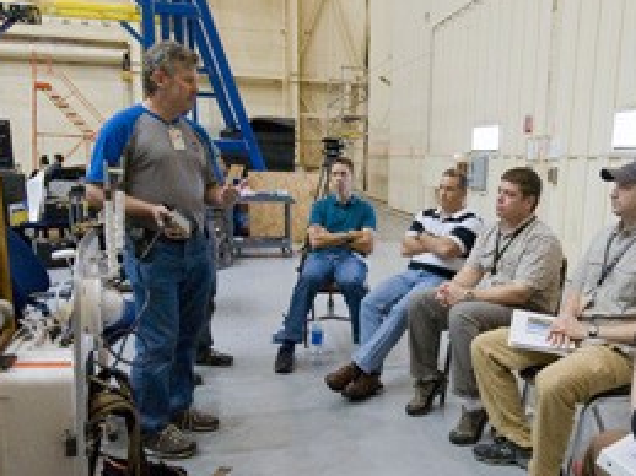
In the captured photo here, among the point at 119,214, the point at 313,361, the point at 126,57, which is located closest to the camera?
the point at 119,214

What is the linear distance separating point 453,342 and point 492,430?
435 mm

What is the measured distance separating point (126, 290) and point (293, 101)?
9515 mm

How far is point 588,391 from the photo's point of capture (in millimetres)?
2024

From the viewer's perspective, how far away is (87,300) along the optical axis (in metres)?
1.65

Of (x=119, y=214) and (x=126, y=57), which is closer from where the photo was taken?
(x=119, y=214)

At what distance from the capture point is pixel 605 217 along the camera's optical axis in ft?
14.6

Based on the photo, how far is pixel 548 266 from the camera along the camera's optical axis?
2694mm

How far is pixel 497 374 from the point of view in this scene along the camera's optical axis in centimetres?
244

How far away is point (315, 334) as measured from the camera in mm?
4059

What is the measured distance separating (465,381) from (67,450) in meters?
1.68

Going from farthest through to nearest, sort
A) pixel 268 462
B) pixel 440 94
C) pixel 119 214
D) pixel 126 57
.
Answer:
pixel 126 57, pixel 440 94, pixel 268 462, pixel 119 214

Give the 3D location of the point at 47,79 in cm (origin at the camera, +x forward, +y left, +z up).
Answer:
(1186, 461, 272)

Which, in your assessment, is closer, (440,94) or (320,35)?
(440,94)

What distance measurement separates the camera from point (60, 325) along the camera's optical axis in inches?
78.3

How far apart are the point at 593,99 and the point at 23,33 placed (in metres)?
10.1

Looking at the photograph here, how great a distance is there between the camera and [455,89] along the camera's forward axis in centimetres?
765

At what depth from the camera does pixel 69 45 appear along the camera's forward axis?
11.8 m

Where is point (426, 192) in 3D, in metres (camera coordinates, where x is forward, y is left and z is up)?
(8.80, -1.60, 0.63)

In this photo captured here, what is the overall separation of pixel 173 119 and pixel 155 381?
41.9 inches

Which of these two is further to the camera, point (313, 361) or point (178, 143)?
point (313, 361)

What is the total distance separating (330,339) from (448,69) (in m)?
4.93

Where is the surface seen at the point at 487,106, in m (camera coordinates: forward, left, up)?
(6.72, -1.90, 1.43)
